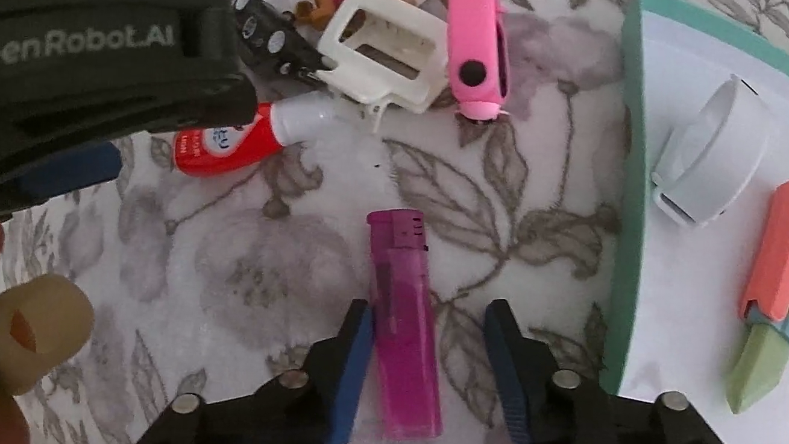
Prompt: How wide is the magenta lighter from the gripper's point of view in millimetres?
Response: 19 millimeters.

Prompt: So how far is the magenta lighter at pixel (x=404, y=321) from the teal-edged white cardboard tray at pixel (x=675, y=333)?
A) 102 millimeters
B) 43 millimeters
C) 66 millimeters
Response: A)

